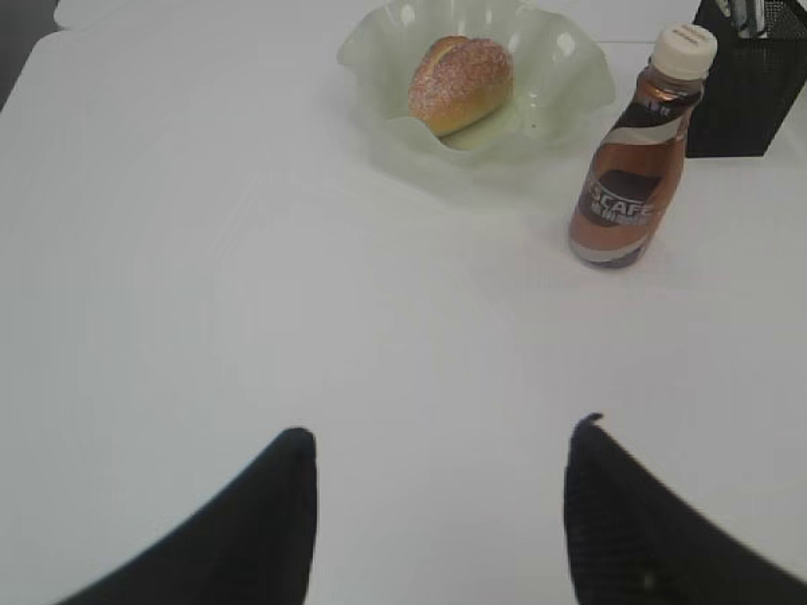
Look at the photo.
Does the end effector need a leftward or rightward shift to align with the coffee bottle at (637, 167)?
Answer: right
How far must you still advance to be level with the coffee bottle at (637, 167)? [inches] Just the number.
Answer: 12.1
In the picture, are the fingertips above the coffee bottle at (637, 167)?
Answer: no
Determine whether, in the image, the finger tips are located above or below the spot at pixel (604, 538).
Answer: above
